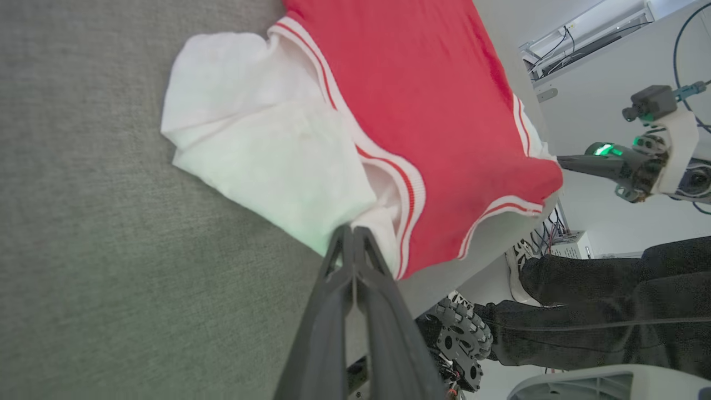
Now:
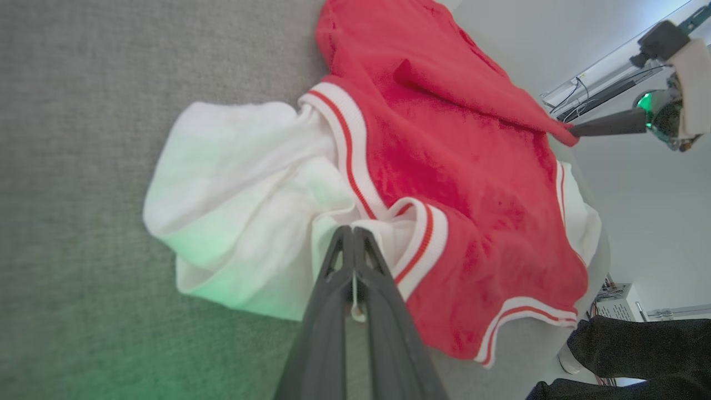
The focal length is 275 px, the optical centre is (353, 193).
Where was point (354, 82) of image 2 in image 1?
[331, 37]
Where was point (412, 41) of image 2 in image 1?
out of view
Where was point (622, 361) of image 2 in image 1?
[563, 291]
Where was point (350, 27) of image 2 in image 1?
out of view
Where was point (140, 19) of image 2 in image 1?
out of view
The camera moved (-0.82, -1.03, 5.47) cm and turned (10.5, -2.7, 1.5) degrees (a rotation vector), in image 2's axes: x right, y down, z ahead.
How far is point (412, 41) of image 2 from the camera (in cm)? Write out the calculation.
In image 1: out of view, so can't triangulate
Depth by eye ≈ 20.3 cm
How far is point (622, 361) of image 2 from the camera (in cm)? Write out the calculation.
In image 1: (563, 291)
Lens distortion: too large to triangulate
Depth by eye ≈ 63.0 cm
